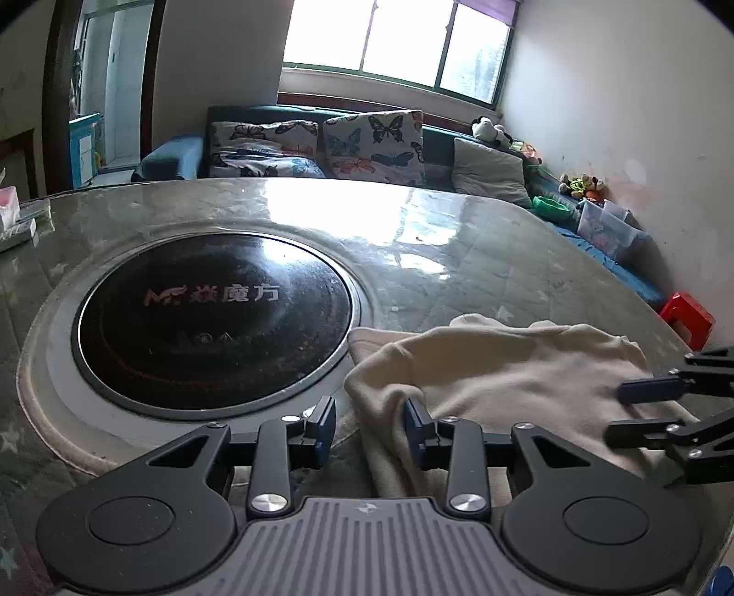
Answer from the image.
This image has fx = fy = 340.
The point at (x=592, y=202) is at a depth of 1.7 m.
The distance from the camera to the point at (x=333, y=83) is 2.1 m.
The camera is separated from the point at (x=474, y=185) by 2.0 m.
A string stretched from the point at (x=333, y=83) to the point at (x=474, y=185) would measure 1.4 m.
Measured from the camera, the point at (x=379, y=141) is 1.8 m away.
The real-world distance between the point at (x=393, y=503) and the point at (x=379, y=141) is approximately 2.0 m.
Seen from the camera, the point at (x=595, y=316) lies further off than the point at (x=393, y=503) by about 0.3 m.
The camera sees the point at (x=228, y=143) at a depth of 1.5 m.
